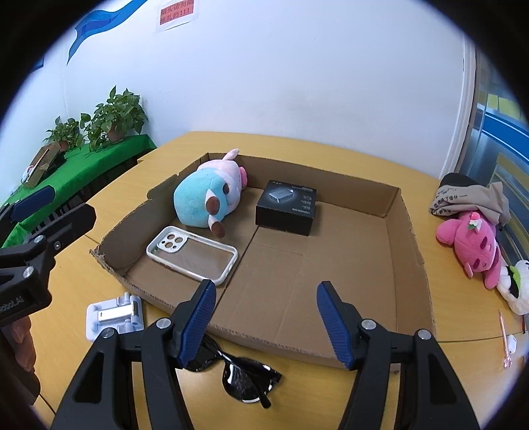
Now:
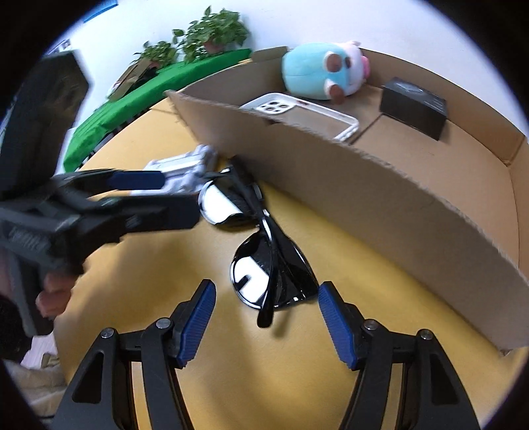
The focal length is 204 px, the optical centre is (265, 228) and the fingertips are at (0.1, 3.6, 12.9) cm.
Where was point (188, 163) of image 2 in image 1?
[124, 312]
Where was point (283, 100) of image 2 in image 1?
[177, 233]
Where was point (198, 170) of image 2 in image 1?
[134, 320]
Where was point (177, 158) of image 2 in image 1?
[112, 306]
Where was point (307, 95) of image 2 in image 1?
[196, 226]
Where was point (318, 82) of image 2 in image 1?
[202, 219]
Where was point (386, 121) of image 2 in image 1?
[261, 233]
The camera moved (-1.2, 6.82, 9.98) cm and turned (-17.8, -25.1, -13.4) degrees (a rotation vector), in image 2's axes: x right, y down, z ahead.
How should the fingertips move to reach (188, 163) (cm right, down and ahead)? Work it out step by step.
In image 1: (124, 312)
Lens distortion: too large to triangulate
Depth ≈ 19.7 cm
Right of the camera ≈ -8.2 cm
Down from the camera ≈ -7.0 cm
From the fingertips = (right, down, depth) − fingertips = (-8.2, -7.0, 19.7) − (0.1, 3.6, 12.9) = (-8.3, -10.6, 6.8) cm
Between the fingers? no
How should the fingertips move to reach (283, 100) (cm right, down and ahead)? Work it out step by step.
In image 1: (177, 233)
Lens distortion: too large to triangulate
Depth ≈ 25.9 cm
Right of the camera ≈ 2.6 cm
Down from the camera ≈ -19.1 cm
From the fingertips = (right, down, depth) − fingertips = (2.6, -19.1, 25.9) − (0.1, 3.6, 12.9) = (2.5, -22.7, 13.0) cm
Between the fingers? no
